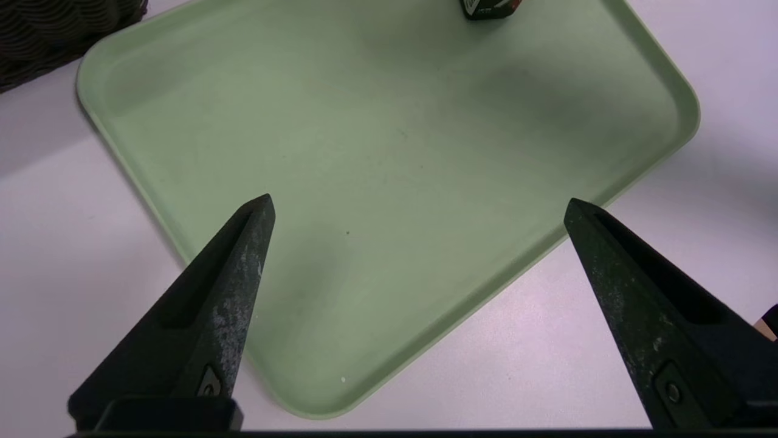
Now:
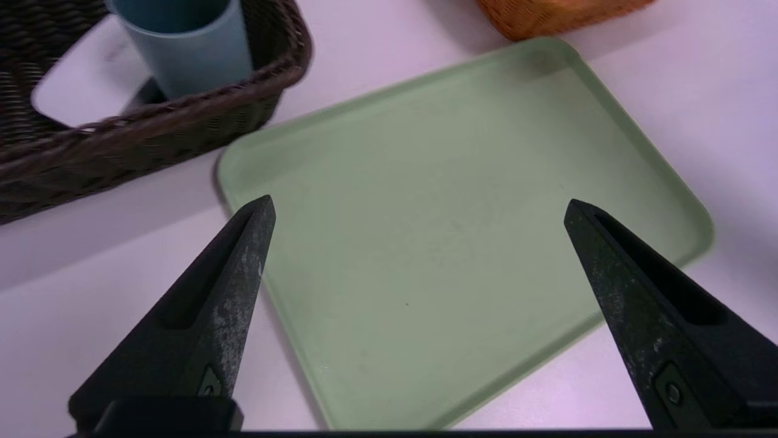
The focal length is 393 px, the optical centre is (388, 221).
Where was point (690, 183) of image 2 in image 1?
[674, 57]
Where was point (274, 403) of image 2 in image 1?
hidden
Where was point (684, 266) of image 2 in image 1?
[664, 156]
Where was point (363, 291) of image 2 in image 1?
[293, 223]
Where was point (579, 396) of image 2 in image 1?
[548, 312]
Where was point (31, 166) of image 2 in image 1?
out of view
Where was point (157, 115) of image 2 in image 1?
out of view
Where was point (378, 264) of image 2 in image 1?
[308, 189]
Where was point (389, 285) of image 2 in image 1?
[324, 213]
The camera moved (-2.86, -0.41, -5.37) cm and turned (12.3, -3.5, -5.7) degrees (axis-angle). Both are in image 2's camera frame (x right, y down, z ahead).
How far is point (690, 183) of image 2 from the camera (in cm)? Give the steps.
In image 1: (674, 57)
Lens distortion: small
With the camera's turn undone = (674, 57) rotated by (-12.3, 3.5, 5.7) degrees = (705, 173)
Parallax in x = 705 - 690 = 15 px
Pixels from centre = 705 - 388 = 317 px
Depth = (focal length · move right - pixels from centre · move ahead) / parallax = (393 · (-2.86) - 317 · (-5.37)) / 15 = (-1123.98 - (-1702.29)) / 15 = 578.31 / 15 = 38.6 cm
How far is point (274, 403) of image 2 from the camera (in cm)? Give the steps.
In image 1: hidden, so can't triangulate
Depth by eye ≈ 26.4 cm
